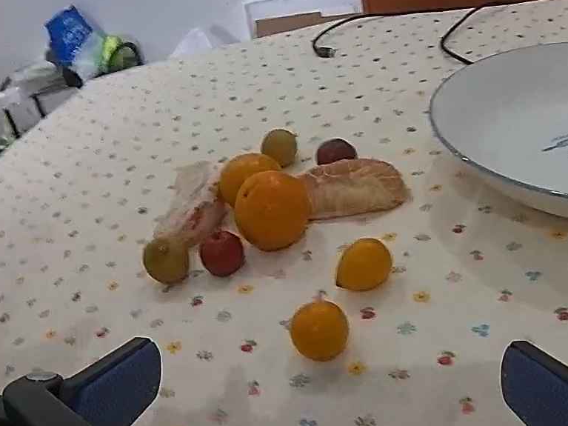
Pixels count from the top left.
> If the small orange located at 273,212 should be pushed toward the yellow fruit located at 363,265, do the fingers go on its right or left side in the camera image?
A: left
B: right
A
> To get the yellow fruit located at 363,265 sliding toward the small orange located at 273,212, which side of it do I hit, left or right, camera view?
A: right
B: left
A
